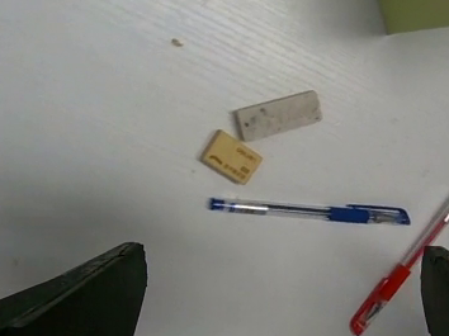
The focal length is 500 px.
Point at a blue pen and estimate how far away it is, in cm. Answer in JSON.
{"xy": [354, 213], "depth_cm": 35.8}
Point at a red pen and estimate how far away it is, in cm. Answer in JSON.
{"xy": [388, 287], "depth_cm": 38.2}
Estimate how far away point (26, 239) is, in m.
0.30
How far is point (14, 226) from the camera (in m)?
0.29
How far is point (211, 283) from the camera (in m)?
0.34
